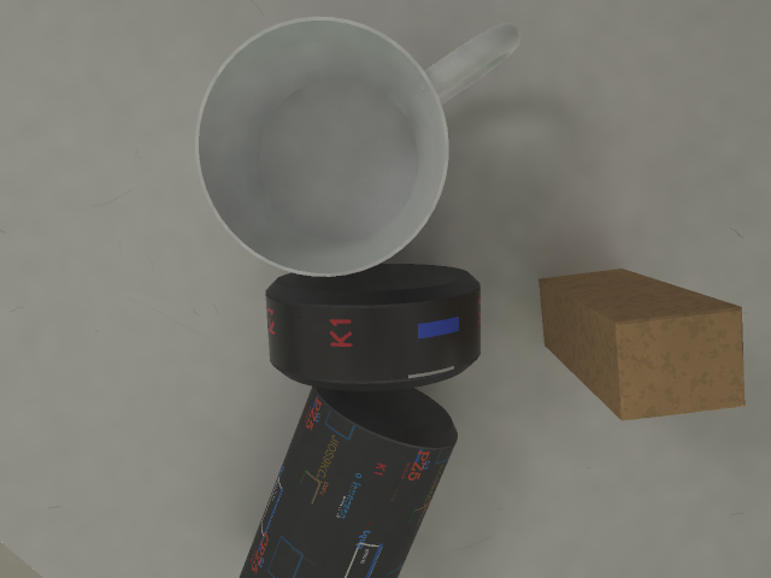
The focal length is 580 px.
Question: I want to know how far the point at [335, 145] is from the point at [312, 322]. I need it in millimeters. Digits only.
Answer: 98

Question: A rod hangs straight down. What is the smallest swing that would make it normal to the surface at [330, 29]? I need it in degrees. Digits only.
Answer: 86

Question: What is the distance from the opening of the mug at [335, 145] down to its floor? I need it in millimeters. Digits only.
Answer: 67

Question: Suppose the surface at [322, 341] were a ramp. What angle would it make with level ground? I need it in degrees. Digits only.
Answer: 23

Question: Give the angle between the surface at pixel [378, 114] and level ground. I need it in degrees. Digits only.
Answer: 0

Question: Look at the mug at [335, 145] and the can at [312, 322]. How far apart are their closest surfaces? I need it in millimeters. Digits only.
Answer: 4

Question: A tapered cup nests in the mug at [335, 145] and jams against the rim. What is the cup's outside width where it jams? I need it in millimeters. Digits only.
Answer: 83

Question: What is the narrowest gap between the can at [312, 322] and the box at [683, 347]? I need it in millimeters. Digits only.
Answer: 34

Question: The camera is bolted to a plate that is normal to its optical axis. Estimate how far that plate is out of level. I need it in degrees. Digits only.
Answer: 9

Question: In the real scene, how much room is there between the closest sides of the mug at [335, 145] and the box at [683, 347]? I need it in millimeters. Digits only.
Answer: 65

